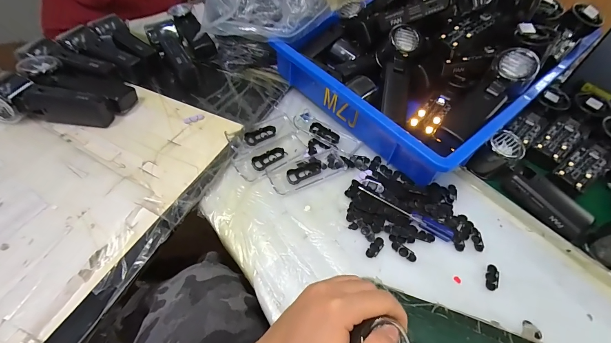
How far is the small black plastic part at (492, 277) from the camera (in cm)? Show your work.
Edge pixels: (493, 265), (490, 290)
Physical size ≈ 2.9 cm
Size in the image = √((493 − 490)² + (290 − 265)²) = 25 px
Focal length ≈ 290 px
Depth = focal length × physical size / size in the image = 290 × 2.9 / 25 = 33.6 cm
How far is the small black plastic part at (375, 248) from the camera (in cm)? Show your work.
Edge pixels: (382, 238), (368, 257)
Physical size ≈ 2.7 cm
Size in the image = √((382 − 368)² + (257 − 238)²) = 24 px
Depth = focal length × physical size / size in the image = 290 × 2.7 / 24 = 32.6 cm
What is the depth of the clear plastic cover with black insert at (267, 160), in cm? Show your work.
Edge pixels: (237, 171), (311, 138)
Physical size ≈ 11.7 cm
Size in the image = √((311 − 237)² + (171 − 138)²) = 81 px
Depth = focal length × physical size / size in the image = 290 × 11.7 / 81 = 41.9 cm
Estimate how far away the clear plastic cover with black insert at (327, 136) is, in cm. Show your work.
Edge pixels: (295, 116), (357, 150)
Physical size ≈ 11.0 cm
Size in the image = √((357 − 295)² + (150 − 116)²) = 71 px
Depth = focal length × physical size / size in the image = 290 × 11.0 / 71 = 44.9 cm
